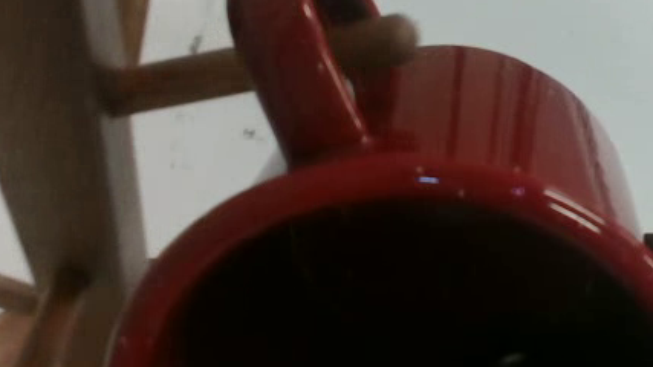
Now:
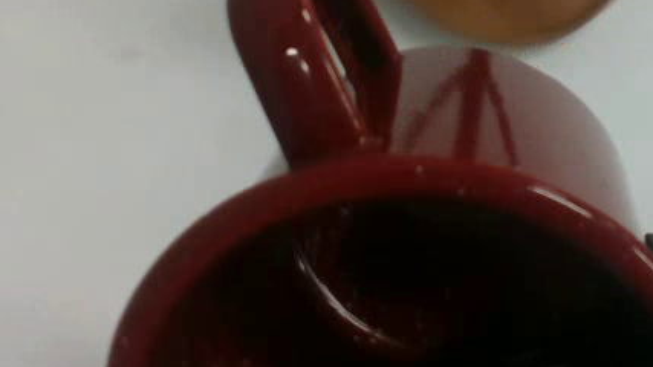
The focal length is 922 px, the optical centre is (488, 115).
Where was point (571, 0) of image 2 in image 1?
out of view
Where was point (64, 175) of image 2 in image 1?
out of view
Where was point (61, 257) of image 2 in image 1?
out of view
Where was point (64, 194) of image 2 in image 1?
out of view
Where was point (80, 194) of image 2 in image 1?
out of view
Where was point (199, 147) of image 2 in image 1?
out of view
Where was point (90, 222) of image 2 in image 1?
out of view
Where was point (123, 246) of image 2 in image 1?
out of view
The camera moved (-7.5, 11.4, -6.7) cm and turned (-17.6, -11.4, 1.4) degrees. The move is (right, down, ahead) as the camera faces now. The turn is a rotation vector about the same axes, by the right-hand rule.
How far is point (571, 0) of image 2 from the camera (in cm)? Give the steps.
In image 1: out of view, so can't triangulate
Depth by eye ≈ 49.6 cm
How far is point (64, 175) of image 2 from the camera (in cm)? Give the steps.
In image 1: out of view, so can't triangulate
Depth by eye ≈ 45.8 cm
